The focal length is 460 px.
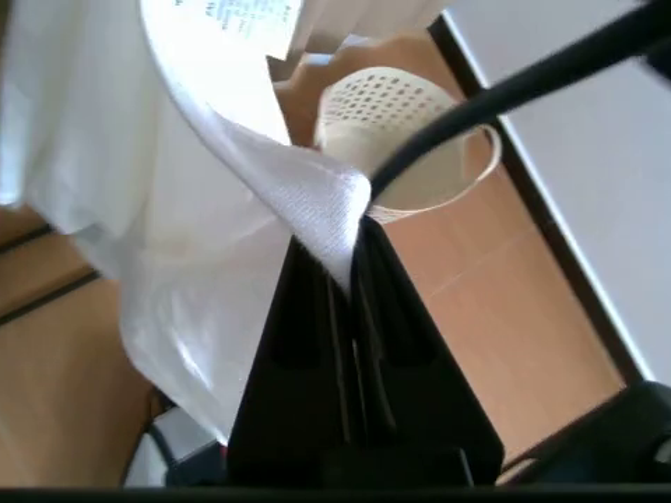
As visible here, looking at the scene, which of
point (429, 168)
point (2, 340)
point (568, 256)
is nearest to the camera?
point (2, 340)

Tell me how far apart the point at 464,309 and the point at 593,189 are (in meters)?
0.523

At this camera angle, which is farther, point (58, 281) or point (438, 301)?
point (438, 301)

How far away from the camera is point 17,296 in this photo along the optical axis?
3.628 ft

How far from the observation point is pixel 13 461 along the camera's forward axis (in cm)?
103.1

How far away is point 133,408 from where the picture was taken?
1137 mm

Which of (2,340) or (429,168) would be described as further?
(429,168)

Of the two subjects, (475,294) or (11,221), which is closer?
(11,221)

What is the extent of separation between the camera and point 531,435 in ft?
4.786

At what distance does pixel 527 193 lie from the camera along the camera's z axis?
1.624m

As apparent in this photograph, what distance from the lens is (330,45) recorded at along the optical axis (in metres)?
1.399

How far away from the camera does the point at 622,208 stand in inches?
54.54

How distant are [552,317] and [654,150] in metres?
0.608

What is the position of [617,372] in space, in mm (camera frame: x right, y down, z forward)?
(953, 411, 1621)

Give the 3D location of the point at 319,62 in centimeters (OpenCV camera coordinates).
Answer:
(-5.6, -62.2, 149.8)

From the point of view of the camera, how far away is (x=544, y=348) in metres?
1.553

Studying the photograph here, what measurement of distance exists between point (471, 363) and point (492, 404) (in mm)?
135

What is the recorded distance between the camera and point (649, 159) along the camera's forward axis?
1259 millimetres

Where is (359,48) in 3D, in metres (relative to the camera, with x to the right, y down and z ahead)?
(0.080, -0.697, 1.571)

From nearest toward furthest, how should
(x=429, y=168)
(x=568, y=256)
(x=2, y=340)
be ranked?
1. (x=2, y=340)
2. (x=429, y=168)
3. (x=568, y=256)

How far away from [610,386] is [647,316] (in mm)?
273

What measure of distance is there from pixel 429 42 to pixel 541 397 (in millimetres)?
1267

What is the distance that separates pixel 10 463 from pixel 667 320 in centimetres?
184.1
